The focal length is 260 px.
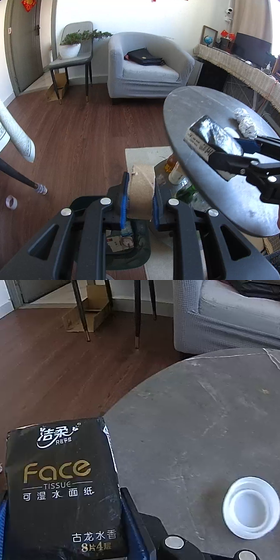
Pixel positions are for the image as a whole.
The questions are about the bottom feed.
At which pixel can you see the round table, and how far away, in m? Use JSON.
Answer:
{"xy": [231, 416], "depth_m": 0.216}

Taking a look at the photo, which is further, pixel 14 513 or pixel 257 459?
pixel 257 459

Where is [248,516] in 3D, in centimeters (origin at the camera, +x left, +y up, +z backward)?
(-7.4, -5.9, -15.0)

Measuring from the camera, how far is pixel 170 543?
0.08 metres

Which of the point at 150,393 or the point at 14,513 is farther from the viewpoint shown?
the point at 150,393

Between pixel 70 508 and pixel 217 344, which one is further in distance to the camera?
pixel 217 344

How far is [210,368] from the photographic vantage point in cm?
26.5

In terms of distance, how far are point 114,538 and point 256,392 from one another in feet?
0.68

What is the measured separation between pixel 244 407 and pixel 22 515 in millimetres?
203

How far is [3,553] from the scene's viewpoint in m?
0.08

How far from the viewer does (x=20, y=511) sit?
0.09m

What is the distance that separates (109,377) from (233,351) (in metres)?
0.88

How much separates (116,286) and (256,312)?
1068 millimetres

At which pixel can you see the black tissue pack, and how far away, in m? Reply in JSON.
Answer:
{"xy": [63, 491], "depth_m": 0.100}

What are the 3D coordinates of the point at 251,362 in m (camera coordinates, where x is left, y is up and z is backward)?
(-0.135, 0.065, -0.278)

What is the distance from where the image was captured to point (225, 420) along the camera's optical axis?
0.21m

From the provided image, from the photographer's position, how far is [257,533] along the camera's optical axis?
0.463 ft

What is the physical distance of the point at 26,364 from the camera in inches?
49.12

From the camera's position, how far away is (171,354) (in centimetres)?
126.4
